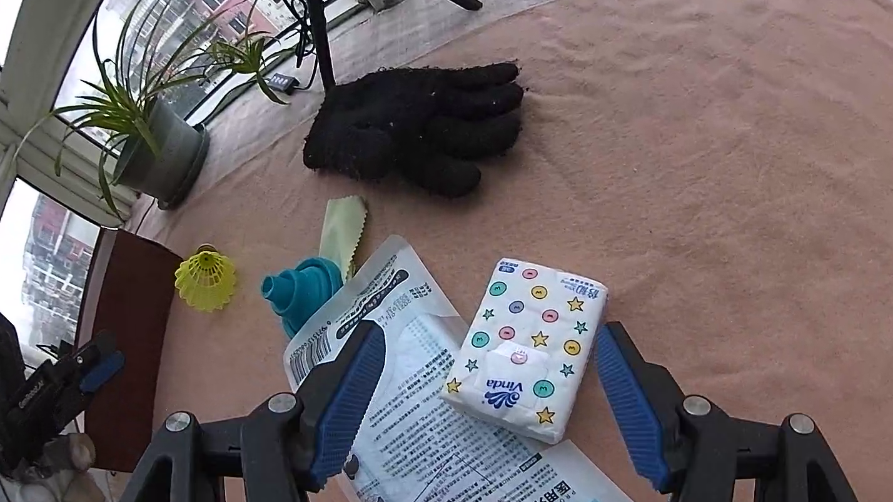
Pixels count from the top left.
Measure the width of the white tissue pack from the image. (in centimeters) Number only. 5.2
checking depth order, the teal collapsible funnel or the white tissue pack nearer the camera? white tissue pack
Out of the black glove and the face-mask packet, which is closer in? face-mask packet
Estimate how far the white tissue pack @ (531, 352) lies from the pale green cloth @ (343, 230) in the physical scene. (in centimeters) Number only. 16.8
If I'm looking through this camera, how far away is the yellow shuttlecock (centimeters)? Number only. 28.6
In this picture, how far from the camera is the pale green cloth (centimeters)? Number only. 25.9
